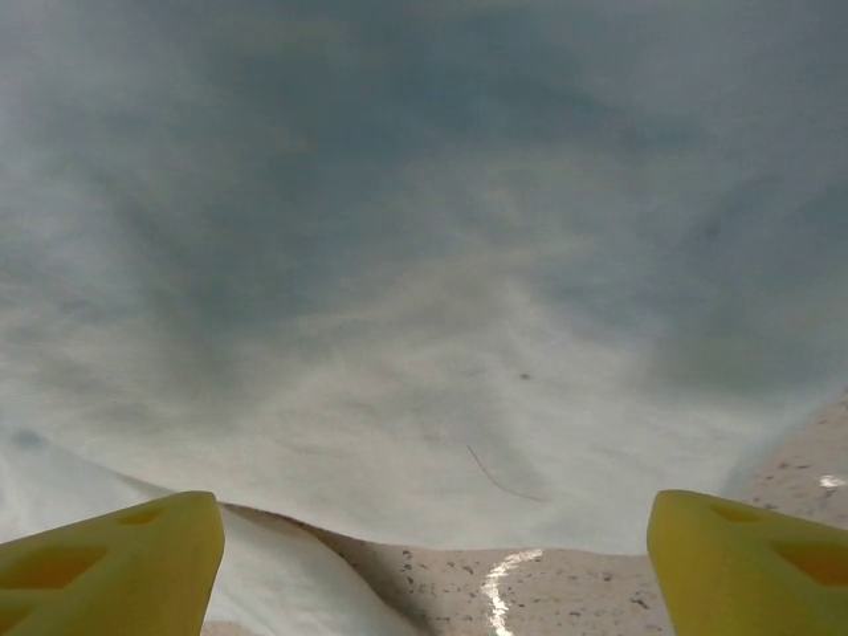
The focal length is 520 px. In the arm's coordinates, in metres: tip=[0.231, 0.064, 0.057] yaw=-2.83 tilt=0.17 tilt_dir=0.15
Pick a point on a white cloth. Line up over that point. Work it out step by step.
White cloth: pixel (422, 272)
Where the gripper would land: (463, 377)
Offset right in the picture ≈ -0.010 m
Offset up in the picture ≈ 0.030 m
Picture right, in the arm's axes = (cos(yaw), sin(yaw)) = (cos(-2.83), sin(-2.83)) = (-0.952, -0.307)
Picture up, in the arm's axes = (-sin(yaw), cos(yaw)) = (0.307, -0.952)
Move = offset right * picture right + offset up * picture up = -0.010 * (-0.952, -0.307) + 0.030 * (0.307, -0.952) = (0.019, -0.025) m
Target = tip + move = (0.231, 0.064) + (0.019, -0.025) = (0.250, 0.039) m
Length of the move = sqrt(0.019^2 + (-0.025)^2) = 0.031 m
Lined up already (within 0.02 m)? 0.031 >= 0.02, so no
